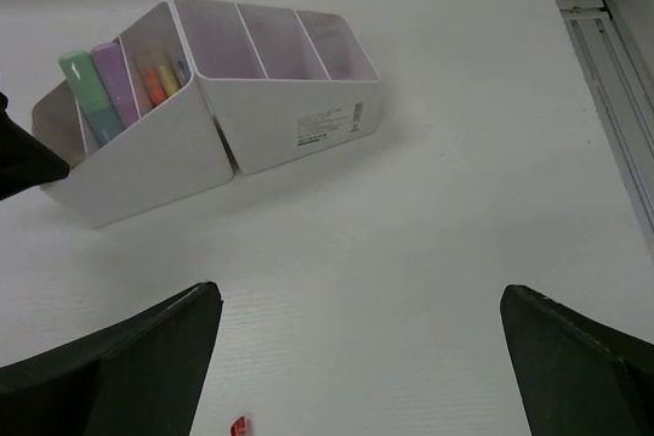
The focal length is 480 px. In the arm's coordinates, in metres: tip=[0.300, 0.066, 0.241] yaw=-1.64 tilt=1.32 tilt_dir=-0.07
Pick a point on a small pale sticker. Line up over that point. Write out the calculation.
Small pale sticker: at (335, 123)
Where the gripper would land: (363, 397)
Error right in the image ≈ -0.023 m
Error up in the image ≈ 0.234 m
Image right, in the arm's axes = (cos(yaw), sin(yaw)) = (cos(-1.64), sin(-1.64)) = (-0.069, -0.998)
Image up, in the arm's axes = (-sin(yaw), cos(yaw)) = (0.998, -0.069)
Move = error right × image right + error up × image up = -0.023 × (-0.069, -0.998) + 0.234 × (0.998, -0.069) = (0.235, 0.007) m
Target = tip + move = (0.300, 0.066) + (0.235, 0.007) = (0.535, 0.073) m
Distance to move = √(0.235² + 0.007²) = 0.235 m
Lined up already (within 0.02 m)? 0.235 ≥ 0.02, so no
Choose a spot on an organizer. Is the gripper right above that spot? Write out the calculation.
Organizer: at (252, 50)
Where the gripper would land: (363, 397)
Error right in the image ≈ -0.087 m
Error up in the image ≈ 0.251 m
Image right, in the arm's axes = (cos(yaw), sin(yaw)) = (cos(-1.64), sin(-1.64)) = (-0.069, -0.998)
Image up, in the arm's axes = (-sin(yaw), cos(yaw)) = (0.998, -0.069)
Move = error right × image right + error up × image up = -0.087 × (-0.069, -0.998) + 0.251 × (0.998, -0.069) = (0.257, 0.070) m
Target = tip + move = (0.300, 0.066) + (0.257, 0.070) = (0.557, 0.136) m
Distance to move = √(0.257² + 0.070²) = 0.266 m
Lined up (within 0.02 m)? 0.266 ≥ 0.02, so no
